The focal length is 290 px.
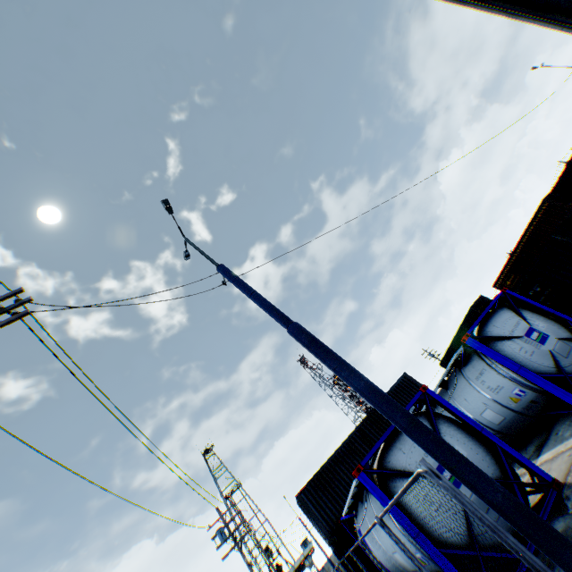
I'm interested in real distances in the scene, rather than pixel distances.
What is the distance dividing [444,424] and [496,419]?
3.89 meters

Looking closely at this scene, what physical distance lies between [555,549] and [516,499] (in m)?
0.47

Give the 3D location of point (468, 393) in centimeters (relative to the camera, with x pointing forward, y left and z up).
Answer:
(973, -622, -367)

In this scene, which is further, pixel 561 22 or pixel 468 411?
pixel 468 411

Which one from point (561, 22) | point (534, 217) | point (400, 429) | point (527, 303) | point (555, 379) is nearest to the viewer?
point (400, 429)

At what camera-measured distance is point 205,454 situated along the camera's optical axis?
68.1 metres

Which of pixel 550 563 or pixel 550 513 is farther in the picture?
pixel 550 513

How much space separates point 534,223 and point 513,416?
99.9 feet

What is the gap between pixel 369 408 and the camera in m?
66.9

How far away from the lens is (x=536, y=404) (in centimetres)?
812

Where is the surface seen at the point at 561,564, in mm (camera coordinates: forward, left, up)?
(3047, -2937, -2966)

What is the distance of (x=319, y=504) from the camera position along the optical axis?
17547mm

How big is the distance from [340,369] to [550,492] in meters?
5.37

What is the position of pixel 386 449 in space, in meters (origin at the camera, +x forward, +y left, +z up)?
(6.82, -2.40, -3.89)

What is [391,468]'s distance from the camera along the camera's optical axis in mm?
6477

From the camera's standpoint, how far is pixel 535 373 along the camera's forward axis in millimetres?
7816

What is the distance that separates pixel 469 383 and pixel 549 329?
9.23ft

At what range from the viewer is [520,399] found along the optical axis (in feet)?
27.2

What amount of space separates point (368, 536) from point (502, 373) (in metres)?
6.48

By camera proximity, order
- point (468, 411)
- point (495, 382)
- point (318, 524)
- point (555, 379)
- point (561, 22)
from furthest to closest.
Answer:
1. point (318, 524)
2. point (468, 411)
3. point (495, 382)
4. point (555, 379)
5. point (561, 22)

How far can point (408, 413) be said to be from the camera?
421 centimetres

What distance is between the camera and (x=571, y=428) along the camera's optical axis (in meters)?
7.13

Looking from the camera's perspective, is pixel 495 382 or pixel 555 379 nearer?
pixel 555 379
